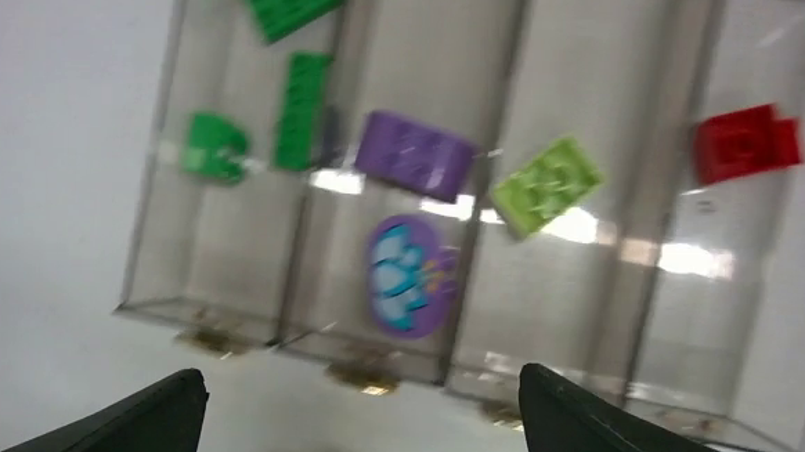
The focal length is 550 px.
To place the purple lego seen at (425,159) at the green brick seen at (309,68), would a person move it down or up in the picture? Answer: up
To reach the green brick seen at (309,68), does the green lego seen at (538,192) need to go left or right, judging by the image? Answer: left
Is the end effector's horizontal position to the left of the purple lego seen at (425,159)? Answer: yes
